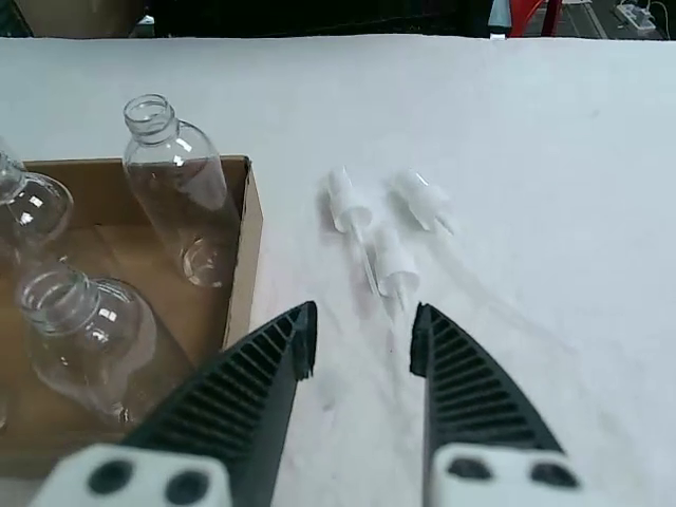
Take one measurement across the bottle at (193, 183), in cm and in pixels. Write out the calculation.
Actual span ≈ 4.4 cm
Endpoints: (145, 212), (221, 167)
Span in pixels = sqrt((221 - 145)^2 + (212 - 167)^2) = 88 px
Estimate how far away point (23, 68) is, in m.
0.448
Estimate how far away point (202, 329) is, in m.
0.262
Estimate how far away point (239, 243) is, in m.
0.236
